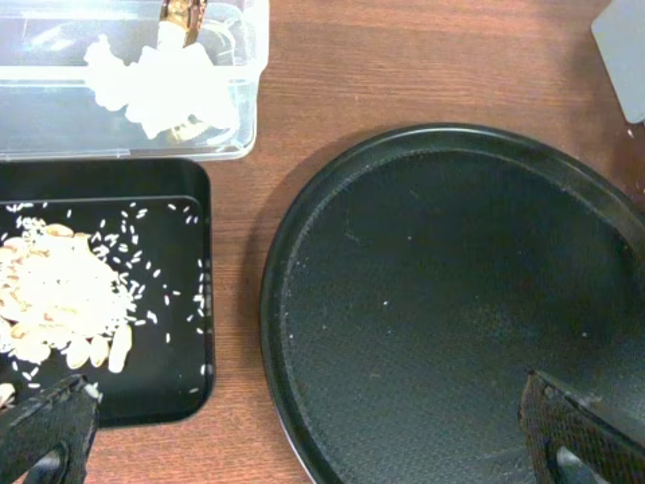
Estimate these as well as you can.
Question: How far is the fingertip position from the black tray at [159, 390]? Report lengths in centimetres. Leave out the unit.
Answer: 23.6

